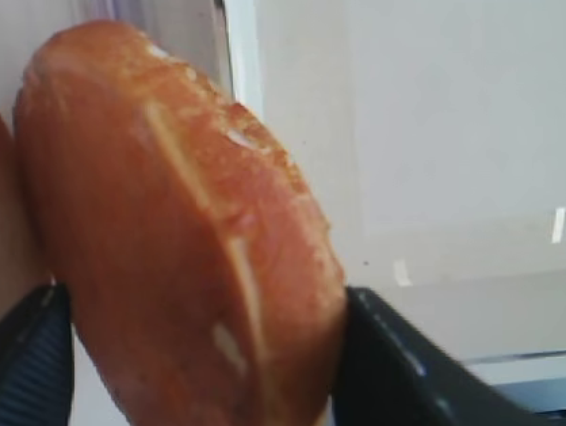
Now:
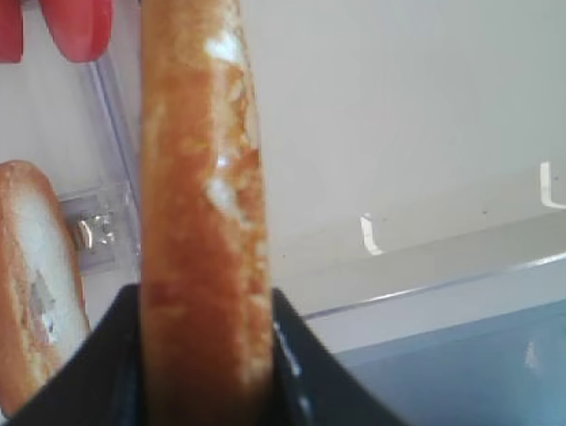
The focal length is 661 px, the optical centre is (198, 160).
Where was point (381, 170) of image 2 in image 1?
[546, 154]
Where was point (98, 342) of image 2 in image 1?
on the gripper
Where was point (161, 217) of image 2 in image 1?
moved
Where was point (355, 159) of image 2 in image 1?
[509, 133]
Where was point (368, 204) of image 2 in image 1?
[512, 203]
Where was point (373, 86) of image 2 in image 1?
out of view
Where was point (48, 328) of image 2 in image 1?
out of view
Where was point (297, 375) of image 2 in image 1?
on the gripper
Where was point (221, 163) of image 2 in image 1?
moved
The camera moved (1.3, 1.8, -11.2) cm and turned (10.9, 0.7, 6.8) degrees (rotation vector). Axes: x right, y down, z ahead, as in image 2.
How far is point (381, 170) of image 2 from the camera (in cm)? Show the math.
Match in image 1: (546, 154)
Lens distortion: small
Without the rotation = (546, 154) rotated by (-10.9, -0.7, -6.8) degrees = (544, 239)
Shift in x = 544 - 381 = 163 px
Pixels from centre = 544 - 198 = 346 px
Depth = (focal length · move right - pixels from centre · move ahead) / shift = (661 · 1.3 - 346 · (-11.2)) / 163 = (859.3 - (-3875.2)) / 163 = 4734.5 / 163 = 29.0 cm
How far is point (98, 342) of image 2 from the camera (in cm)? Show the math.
Match in image 1: it moves with the camera, so can't triangulate
Estimated depth ≈ 9.4 cm
